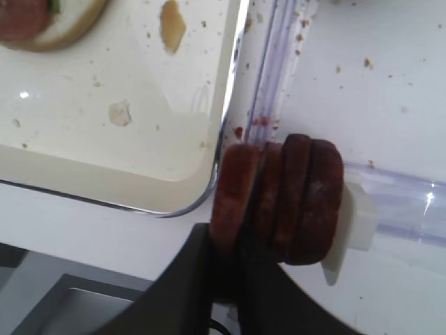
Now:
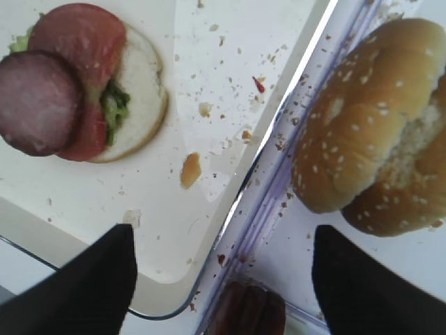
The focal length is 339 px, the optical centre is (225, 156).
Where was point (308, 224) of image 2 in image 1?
[335, 53]
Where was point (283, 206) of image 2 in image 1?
[299, 39]
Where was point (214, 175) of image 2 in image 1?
[204, 24]
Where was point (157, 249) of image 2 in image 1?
[160, 142]
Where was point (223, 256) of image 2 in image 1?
[240, 128]
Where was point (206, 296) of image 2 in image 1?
hidden
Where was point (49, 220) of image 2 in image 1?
[25, 146]
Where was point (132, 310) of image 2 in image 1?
[149, 212]
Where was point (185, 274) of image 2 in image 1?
[200, 163]
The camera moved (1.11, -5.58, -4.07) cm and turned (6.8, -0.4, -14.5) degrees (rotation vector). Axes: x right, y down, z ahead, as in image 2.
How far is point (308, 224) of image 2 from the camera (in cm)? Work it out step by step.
In image 1: (335, 53)
Lens distortion: small
Without the rotation = (335, 53) rotated by (-6.8, 0.4, 14.5) degrees = (352, 125)
Disparity in y = 125 - 224 = -99 px
Pixels from centre = 125 - 156 = -31 px
Depth = (focal length * move down - pixels from centre * move ahead) / disparity = (339 * (-5.58) - (-31) * (-4.07)) / (-99) = (-1891.62 - 126.17) / (-99) = -2017.79 / (-99) = 20.4 cm
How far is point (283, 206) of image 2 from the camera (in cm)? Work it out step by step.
In image 1: (299, 39)
Lens distortion: small
Without the rotation = (299, 39) rotated by (-6.8, 0.4, 14.5) degrees = (320, 103)
Disparity in y = 103 - 206 = -103 px
Pixels from centre = 103 - 156 = -53 px
Depth = (focal length * move down - pixels from centre * move ahead) / disparity = (339 * (-5.58) - (-53) * (-4.07)) / (-103) = (-1891.62 - 215.71) / (-103) = -2107.33 / (-103) = 20.5 cm
